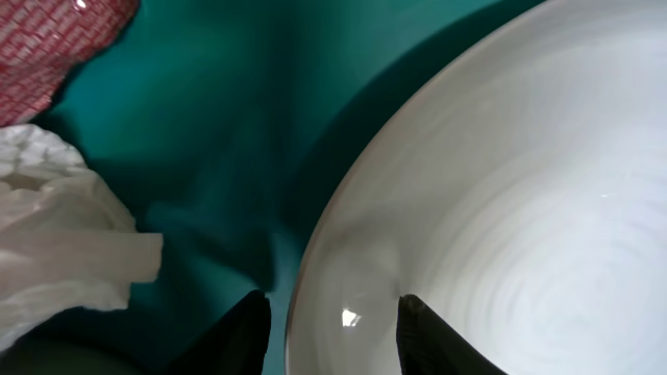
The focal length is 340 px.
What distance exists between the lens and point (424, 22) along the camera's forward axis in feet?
0.27

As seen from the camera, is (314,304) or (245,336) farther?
(314,304)

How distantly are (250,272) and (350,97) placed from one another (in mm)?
57

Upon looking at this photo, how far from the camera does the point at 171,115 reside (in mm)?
85

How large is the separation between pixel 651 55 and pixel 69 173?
14.6 centimetres

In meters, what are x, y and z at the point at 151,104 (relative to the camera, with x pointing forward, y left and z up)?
(0.084, 0.046, 0.021)

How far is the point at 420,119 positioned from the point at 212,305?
0.08 metres

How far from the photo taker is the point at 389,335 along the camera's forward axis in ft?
0.35

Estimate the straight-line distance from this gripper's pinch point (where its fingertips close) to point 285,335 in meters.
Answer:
0.02

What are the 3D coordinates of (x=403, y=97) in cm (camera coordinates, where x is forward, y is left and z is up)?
(8.7, -1.8, 2.3)

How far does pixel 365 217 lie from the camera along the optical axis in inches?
3.71

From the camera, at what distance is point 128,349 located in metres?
0.10

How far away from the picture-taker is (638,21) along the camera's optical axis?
0.08 m

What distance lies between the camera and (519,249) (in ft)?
0.34

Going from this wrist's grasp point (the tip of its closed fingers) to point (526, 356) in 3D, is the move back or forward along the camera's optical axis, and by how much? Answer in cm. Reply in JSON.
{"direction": "forward", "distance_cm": 1.8}

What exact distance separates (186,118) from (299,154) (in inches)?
1.18

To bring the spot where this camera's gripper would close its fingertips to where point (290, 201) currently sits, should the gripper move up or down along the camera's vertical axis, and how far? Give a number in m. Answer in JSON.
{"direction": "up", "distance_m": 0.030}

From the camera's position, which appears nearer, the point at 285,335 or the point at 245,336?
the point at 245,336

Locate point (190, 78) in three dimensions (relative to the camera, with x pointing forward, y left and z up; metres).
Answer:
(0.082, 0.035, 0.027)

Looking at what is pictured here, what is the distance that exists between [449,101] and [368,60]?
23mm

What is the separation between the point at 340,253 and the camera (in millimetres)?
96

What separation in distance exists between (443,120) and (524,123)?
23 mm

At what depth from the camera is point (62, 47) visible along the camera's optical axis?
70mm

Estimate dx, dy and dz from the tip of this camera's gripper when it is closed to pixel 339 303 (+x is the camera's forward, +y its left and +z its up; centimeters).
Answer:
(0.5, -0.2, -0.1)
